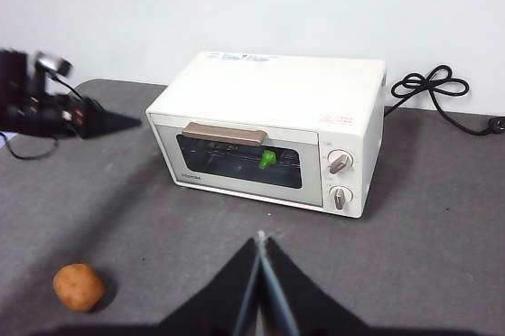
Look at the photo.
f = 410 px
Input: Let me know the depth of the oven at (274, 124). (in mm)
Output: 600 mm
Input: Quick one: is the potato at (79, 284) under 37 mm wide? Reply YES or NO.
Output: NO
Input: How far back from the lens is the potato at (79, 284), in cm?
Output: 61.7 cm
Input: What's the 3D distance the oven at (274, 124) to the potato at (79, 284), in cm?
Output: 38.1 cm
